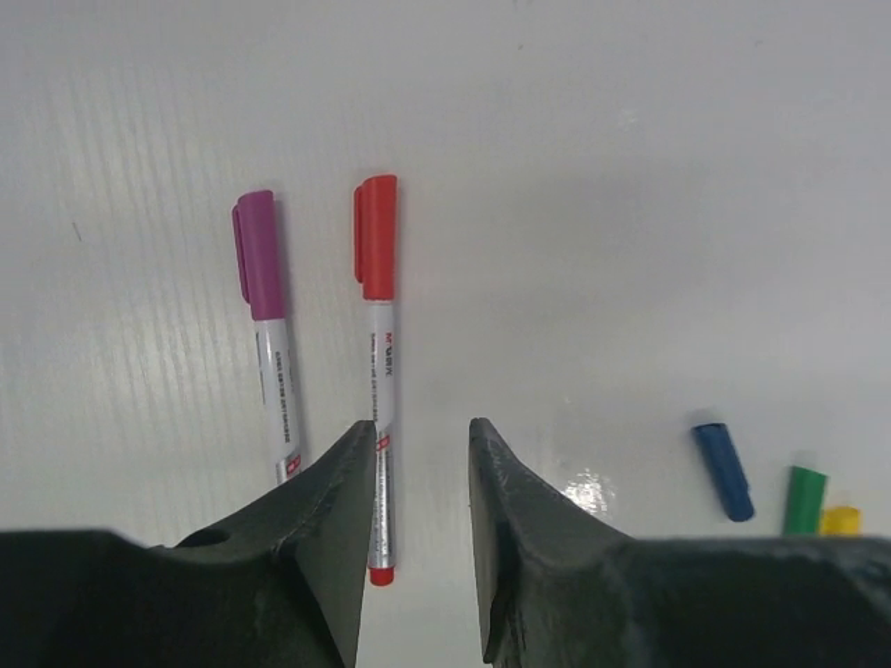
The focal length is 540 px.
Which direction in the image should the purple cap at pixel (x=255, y=209) move to be in line with the gripper? Say right or left.
Right.
Based on the image, should the gripper go left or right to approach the red cap at pixel (x=376, y=195)?
Left.
If the gripper travels 16 centimeters the way it's pointing, do its fingertips pass the point level with the red cap at pixel (x=376, y=195)? Yes or no?
Yes.
